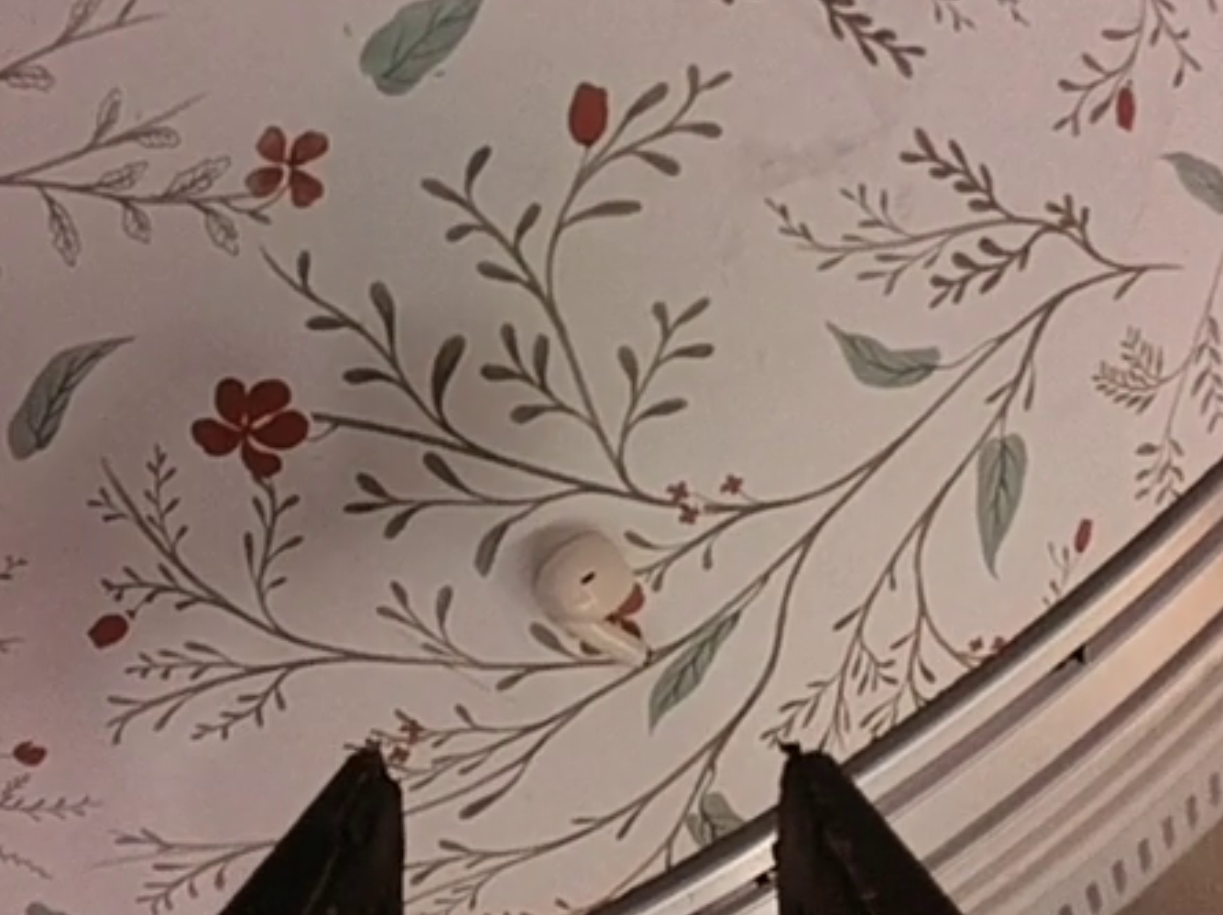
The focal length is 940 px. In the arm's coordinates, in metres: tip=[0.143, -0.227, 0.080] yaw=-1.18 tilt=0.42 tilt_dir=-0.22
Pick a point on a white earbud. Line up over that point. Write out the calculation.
White earbud: pixel (586, 581)
Going straight down, the gripper lands at: (486, 555)
Gap right in the image ≈ 0.017 m
Gap up in the image ≈ -0.005 m
Image right, in the arm's axes = (cos(yaw), sin(yaw)) = (cos(-1.18), sin(-1.18)) = (0.381, -0.925)
Image up, in the arm's axes = (-sin(yaw), cos(yaw)) = (0.925, 0.381)
Move = gap right · image right + gap up · image up = 0.017 · (0.381, -0.925) + (-0.005) · (0.925, 0.381) = (0.002, -0.018) m
New position = tip + move = (0.143, -0.227) + (0.002, -0.018) = (0.145, -0.245) m
Distance to move = √(0.002² + (-0.018)²) = 0.018 m
Already lined up (within 0.02 m)? 0.018 < 0.02, so yes
